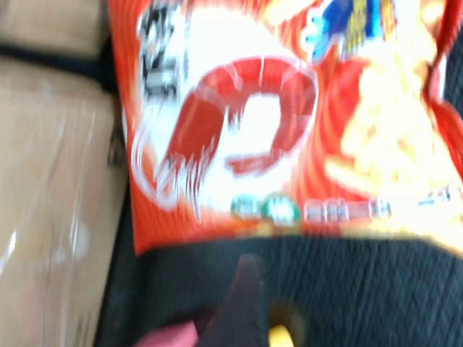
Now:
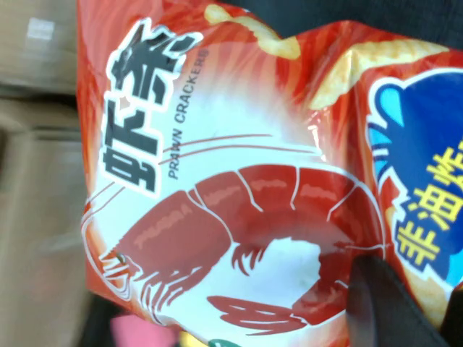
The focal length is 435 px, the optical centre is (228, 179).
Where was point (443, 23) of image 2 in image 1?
out of view
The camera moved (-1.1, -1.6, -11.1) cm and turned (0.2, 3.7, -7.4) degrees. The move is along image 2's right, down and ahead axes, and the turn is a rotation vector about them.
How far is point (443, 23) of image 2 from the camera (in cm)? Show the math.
In image 1: out of view, so can't triangulate
Depth: about 32.8 cm
